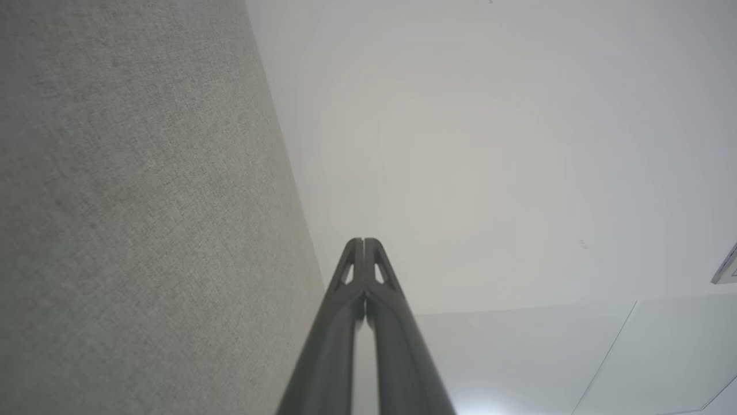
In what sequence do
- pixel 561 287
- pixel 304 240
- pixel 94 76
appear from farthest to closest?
pixel 561 287 → pixel 304 240 → pixel 94 76

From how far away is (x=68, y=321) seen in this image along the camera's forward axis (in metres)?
0.12

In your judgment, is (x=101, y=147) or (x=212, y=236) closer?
(x=101, y=147)

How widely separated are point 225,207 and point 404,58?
1.265 ft

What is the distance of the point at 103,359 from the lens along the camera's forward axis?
13.0 centimetres

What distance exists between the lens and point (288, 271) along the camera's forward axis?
35.7cm

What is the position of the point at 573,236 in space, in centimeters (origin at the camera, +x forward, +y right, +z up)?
(54.3, 40.3, -7.9)

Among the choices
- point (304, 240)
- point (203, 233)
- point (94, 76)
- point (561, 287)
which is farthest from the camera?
point (561, 287)

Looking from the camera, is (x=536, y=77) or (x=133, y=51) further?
(x=536, y=77)

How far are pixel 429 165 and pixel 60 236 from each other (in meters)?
0.51

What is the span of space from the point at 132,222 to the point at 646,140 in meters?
0.66

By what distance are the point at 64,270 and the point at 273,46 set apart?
486 mm

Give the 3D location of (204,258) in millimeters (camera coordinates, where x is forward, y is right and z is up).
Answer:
(202, -118, -45)

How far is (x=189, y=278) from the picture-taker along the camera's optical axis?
18.8 centimetres

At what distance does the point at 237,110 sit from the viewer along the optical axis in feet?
0.89

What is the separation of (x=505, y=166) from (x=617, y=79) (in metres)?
0.20

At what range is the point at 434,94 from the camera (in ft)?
1.62

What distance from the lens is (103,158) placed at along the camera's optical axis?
138 millimetres

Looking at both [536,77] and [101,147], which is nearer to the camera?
[101,147]

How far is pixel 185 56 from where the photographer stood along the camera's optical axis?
0.21m

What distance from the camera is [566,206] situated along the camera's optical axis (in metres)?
0.51

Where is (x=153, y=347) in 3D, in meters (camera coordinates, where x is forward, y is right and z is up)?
(0.157, -0.123, -0.088)

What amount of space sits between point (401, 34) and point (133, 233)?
18.07 inches
